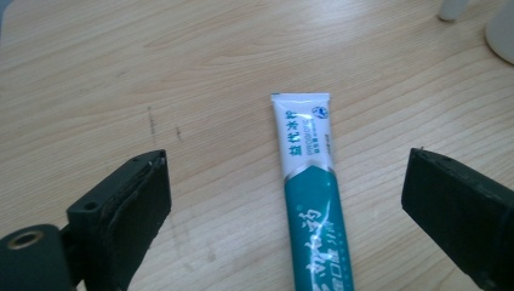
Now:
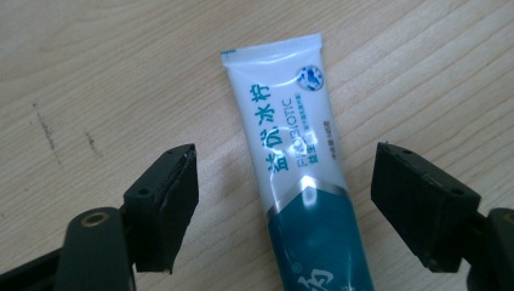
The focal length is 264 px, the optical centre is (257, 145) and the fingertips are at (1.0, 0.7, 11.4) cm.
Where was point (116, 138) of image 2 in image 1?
[195, 133]
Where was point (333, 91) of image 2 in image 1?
[333, 125]
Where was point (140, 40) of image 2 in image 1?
[222, 83]
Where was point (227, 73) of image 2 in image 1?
[272, 105]
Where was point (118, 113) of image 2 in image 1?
[199, 119]
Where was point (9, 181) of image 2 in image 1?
[118, 149]
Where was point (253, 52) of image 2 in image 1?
[290, 96]
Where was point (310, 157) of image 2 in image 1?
[315, 149]
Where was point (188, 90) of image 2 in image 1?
[246, 113]
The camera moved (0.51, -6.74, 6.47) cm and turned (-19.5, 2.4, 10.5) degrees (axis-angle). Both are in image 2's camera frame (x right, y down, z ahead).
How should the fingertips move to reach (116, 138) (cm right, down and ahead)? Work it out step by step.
In image 1: (195, 133)
Lens distortion: small
With the camera's turn undone = (195, 133) rotated by (19.5, -2.4, -10.5) degrees = (168, 52)
Parallax in y = 52 − 138 = -86 px
Pixels from centre = 52 − 145 = -93 px
Depth = (focal length × move down − pixels from centre × move ahead) / parallax = (264 × (-6.74) − (-93) × 6.47) / (-86) = (-1779.36 − (-601.71)) / (-86) = -1177.65 / (-86) = 13.7 cm
Right of the camera = (x − centre x) × depth / focal length = (116 − 257) × 13.7 / 264 = -7.3 cm
Down from the camera = (y − centre y) × depth / focal length = (138 − 145) × 13.7 / 264 = -0.4 cm
From the fingertips = (right, down, depth) − fingertips = (-7.3, -0.4, 13.7) − (1.0, 0.7, 11.4) = (-8.3, -1.1, 2.3) cm
Would the fingertips close on that exact spot? no
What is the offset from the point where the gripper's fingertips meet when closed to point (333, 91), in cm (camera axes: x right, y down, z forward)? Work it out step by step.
In image 1: (333, 125)
Lens distortion: small
With the camera's turn undone = (333, 125) rotated by (19.5, -2.4, -10.5) degrees = (314, 15)
Parallax in y = 15 − 91 = -76 px
Pixels from centre = 15 − 145 = -130 px
Depth = (focal length × move down − pixels from centre × move ahead) / parallax = (264 × (-6.74) − (-130) × 6.47) / (-76) = (-1779.36 − (-841.1)) / (-76) = -938.26 / (-76) = 12.3 cm
Right of the camera = (x − centre x) × depth / focal length = (333 − 257) × 12.3 / 264 = 3.5 cm
Down from the camera = (y − centre y) × depth / focal length = (91 − 145) × 12.3 / 264 = -2.5 cm
From the fingertips = (right, down, depth) − fingertips = (3.5, -2.5, 12.3) − (1.0, 0.7, 11.4) = (2.5, -3.2, 0.9) cm
Would the fingertips close on that exact spot? no
